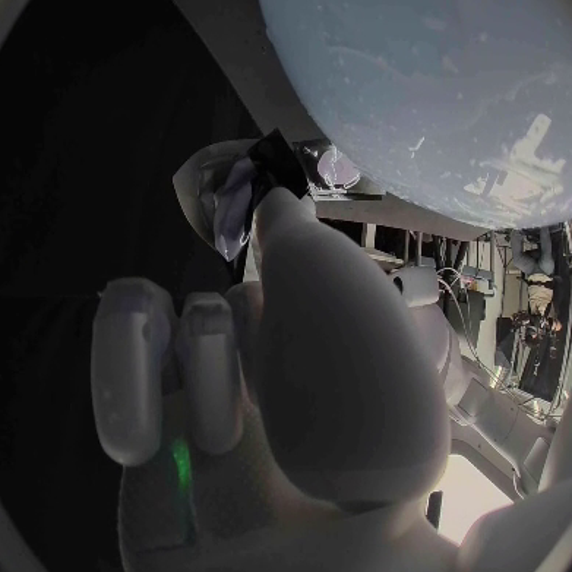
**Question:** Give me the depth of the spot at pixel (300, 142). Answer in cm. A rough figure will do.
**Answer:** 30 cm

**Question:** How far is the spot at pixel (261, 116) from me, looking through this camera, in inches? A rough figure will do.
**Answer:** 11 in

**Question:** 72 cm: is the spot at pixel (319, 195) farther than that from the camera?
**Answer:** No

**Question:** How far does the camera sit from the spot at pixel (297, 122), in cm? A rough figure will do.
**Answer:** 26 cm

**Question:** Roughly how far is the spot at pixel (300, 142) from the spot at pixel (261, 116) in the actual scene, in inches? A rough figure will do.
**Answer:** 3 in

